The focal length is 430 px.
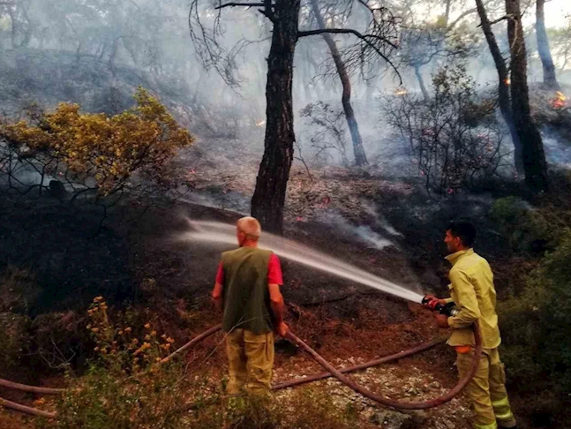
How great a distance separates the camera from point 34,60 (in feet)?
72.9

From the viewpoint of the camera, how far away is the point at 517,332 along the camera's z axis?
16.8ft

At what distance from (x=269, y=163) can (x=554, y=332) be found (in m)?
4.53

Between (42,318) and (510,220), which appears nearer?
(42,318)

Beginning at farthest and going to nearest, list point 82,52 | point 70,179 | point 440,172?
point 82,52
point 440,172
point 70,179

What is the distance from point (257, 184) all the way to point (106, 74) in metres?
19.7

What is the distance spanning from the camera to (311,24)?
1718 cm

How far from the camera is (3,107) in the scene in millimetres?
16743

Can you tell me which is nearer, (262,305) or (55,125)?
(262,305)

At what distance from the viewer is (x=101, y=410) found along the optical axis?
8.79 feet

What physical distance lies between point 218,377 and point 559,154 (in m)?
10.9

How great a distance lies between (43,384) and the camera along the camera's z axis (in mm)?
4780

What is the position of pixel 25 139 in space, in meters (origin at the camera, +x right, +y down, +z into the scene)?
(-4.70, -1.36, 7.42)

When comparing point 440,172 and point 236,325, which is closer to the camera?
point 236,325

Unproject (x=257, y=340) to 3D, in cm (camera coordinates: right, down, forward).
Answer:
(-26, 114, 394)

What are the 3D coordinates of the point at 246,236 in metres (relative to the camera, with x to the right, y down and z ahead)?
(-0.36, 0.20, 3.91)

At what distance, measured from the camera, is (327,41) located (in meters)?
12.4

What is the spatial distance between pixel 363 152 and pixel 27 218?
10.2 m

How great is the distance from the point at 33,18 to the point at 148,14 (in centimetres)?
835

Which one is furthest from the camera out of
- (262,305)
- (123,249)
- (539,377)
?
(123,249)

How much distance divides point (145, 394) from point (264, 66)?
35848 millimetres

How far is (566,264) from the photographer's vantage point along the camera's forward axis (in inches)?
199

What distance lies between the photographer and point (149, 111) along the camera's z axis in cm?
759
